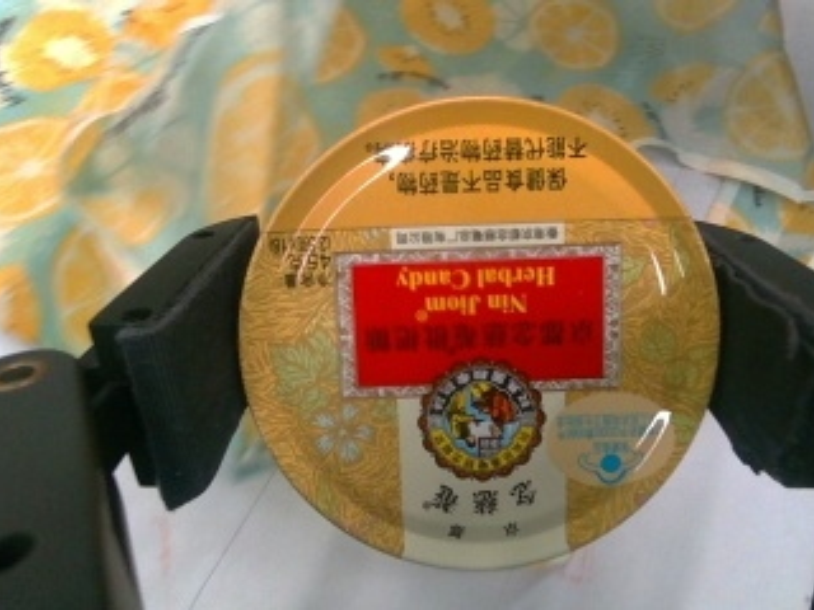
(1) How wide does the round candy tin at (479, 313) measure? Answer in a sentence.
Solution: It measures about 6.4 centimeters.
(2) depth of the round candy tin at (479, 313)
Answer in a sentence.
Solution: I'd estimate 7.2 centimeters.
